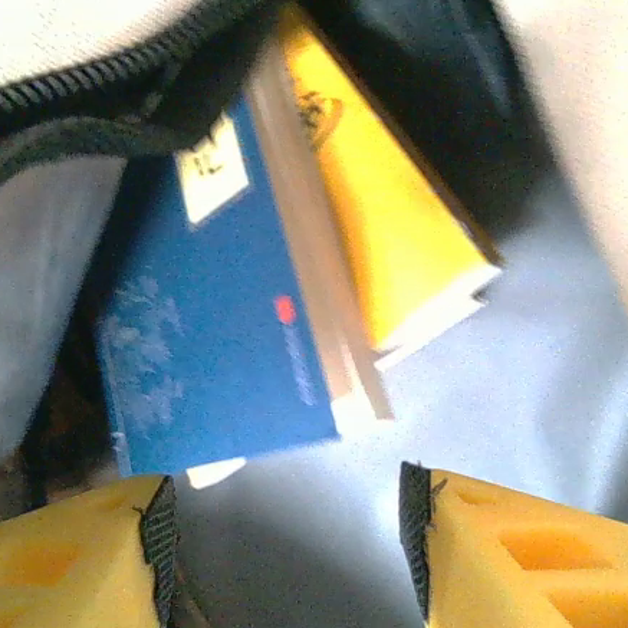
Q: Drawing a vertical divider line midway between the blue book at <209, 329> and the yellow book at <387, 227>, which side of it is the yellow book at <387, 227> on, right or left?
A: right
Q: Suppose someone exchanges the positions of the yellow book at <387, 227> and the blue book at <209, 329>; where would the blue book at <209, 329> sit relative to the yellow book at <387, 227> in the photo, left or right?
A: right
